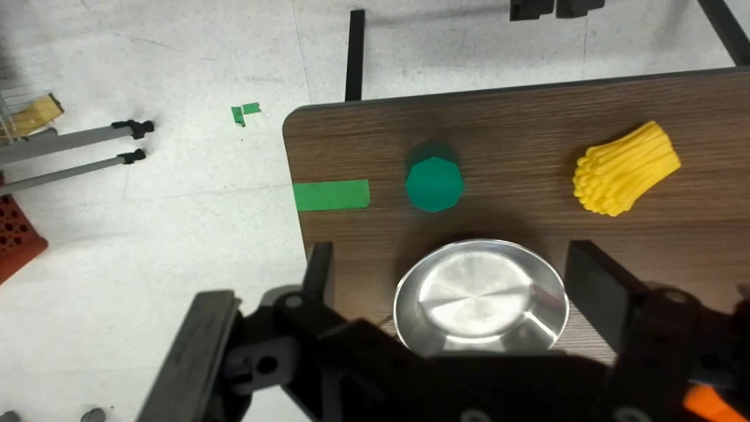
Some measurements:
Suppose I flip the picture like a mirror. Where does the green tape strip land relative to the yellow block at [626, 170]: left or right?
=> right
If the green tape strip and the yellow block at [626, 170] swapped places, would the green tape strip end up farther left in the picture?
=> no
